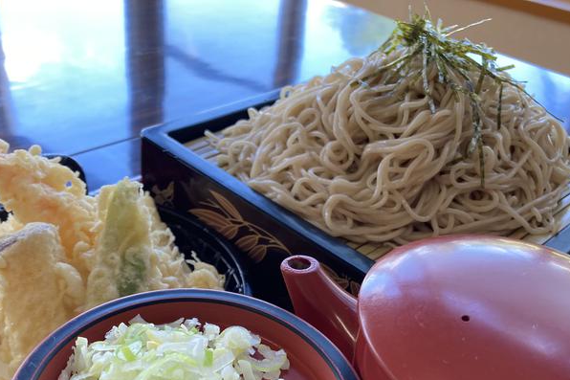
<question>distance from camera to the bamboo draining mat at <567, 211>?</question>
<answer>Approximately 0.381 metres.</answer>
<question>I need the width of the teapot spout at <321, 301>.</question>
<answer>Approximately 0.015 metres.</answer>
